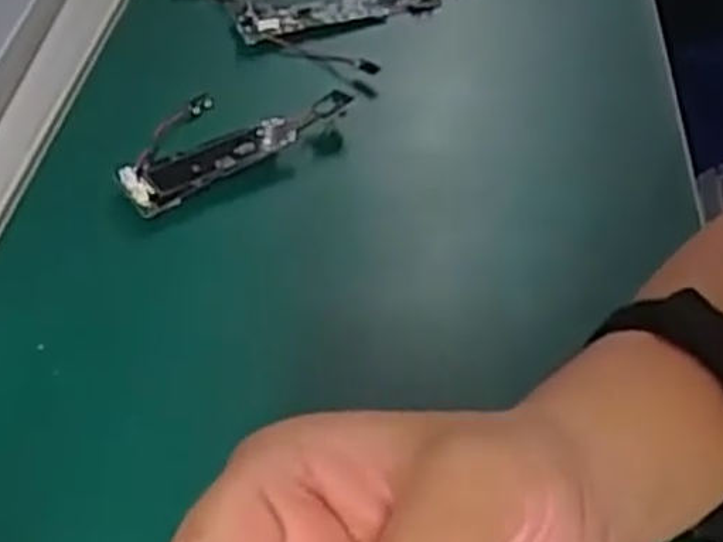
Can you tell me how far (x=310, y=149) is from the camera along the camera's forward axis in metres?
0.482

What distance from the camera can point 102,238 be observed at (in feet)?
1.481

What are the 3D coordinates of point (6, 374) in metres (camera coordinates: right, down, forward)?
(-0.140, 0.040, 0.407)

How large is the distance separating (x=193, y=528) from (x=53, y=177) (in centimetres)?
31.8

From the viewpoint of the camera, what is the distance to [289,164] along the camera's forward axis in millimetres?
477

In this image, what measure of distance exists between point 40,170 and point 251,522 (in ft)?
1.048

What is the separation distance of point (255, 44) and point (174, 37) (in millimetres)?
50

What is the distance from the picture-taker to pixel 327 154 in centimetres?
48.9

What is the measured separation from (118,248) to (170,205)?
29mm

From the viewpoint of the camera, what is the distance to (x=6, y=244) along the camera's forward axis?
1.459 ft

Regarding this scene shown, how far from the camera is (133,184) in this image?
44.9cm

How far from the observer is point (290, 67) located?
545 mm

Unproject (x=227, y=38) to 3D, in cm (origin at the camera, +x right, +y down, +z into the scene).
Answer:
(-7.3, -12.6, 56.0)

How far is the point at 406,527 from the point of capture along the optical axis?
185 millimetres

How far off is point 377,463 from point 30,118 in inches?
13.80

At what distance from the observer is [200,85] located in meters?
0.534

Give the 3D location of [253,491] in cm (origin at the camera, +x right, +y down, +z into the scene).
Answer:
(-2.1, 4.2, 20.3)
